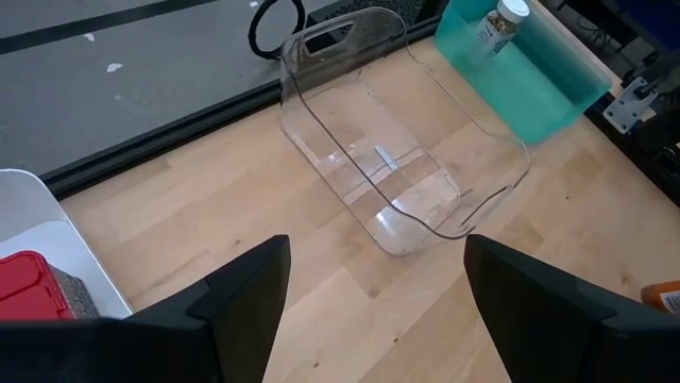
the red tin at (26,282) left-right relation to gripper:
left
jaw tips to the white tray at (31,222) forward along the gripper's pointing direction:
7 inches
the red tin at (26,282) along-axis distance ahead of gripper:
3 inches
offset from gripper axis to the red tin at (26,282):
left: 8 inches; down: 3 inches
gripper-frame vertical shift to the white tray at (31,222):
down: 3 inches
